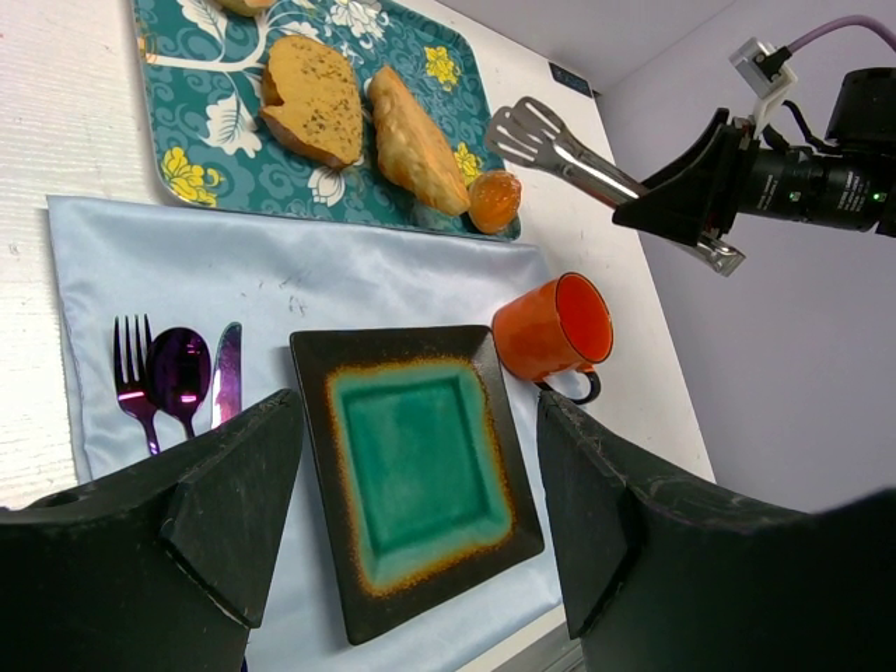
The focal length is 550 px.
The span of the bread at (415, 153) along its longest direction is 14 cm.
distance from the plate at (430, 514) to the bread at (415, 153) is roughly 30 cm
